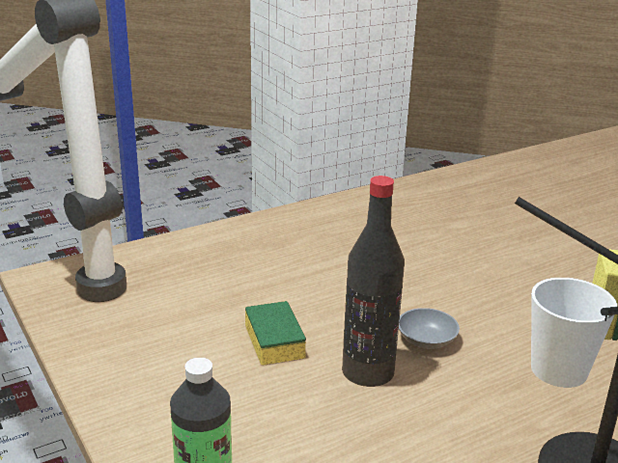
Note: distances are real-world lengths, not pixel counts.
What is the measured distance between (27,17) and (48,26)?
2988 millimetres

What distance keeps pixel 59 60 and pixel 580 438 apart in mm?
872

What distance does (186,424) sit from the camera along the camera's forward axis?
91.8 cm

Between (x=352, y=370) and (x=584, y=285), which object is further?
(x=352, y=370)

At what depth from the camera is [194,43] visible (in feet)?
12.252

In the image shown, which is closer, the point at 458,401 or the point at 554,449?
the point at 554,449

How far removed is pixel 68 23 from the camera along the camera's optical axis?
112.3cm

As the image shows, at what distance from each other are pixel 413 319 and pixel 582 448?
0.332 m

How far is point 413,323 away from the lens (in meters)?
1.275

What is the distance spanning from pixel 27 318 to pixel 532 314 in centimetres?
79.0

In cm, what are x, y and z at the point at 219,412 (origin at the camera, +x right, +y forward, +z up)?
(-10.0, 92.3, -20.4)

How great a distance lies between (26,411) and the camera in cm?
209.5

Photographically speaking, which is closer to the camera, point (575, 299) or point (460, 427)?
point (575, 299)

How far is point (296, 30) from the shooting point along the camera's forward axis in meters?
1.912

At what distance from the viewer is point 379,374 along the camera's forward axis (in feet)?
3.757

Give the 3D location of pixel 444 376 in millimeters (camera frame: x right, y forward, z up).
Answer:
(194, 1177, -208)

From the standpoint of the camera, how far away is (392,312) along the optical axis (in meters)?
1.103

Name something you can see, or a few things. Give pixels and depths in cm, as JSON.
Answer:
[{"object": "bottle", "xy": [201, 417], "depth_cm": 91.4}, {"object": "sponge", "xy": [275, 333], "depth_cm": 119.7}]
